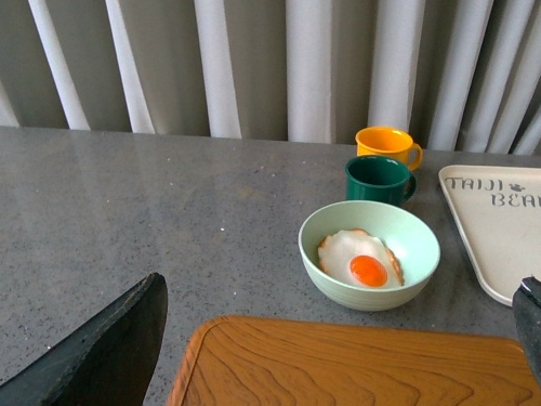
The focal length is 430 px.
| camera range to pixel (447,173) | 59.6 cm |
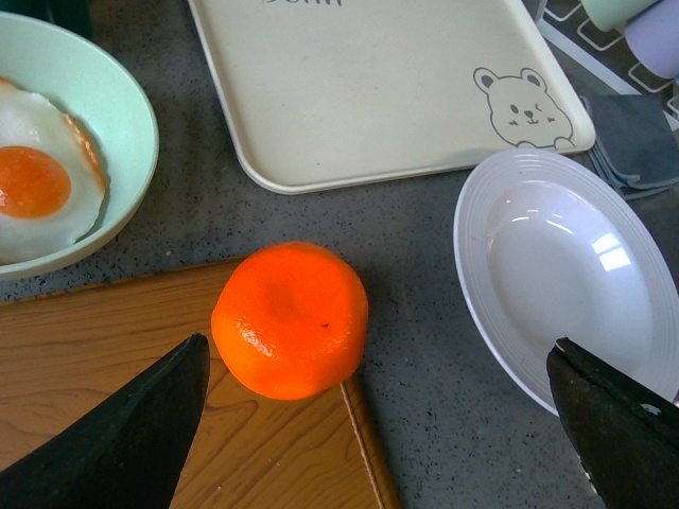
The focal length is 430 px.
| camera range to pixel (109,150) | 23.6 cm |
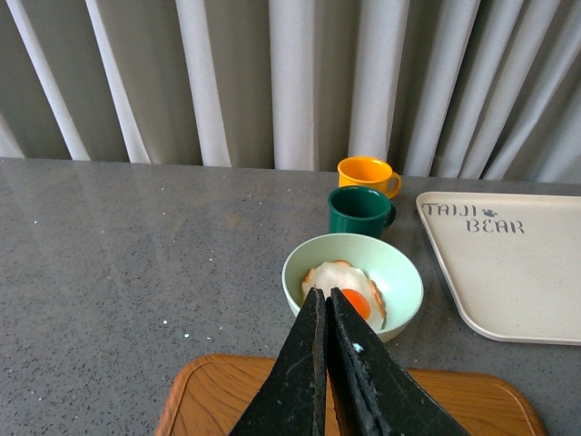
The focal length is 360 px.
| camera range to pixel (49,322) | 36.2 cm |
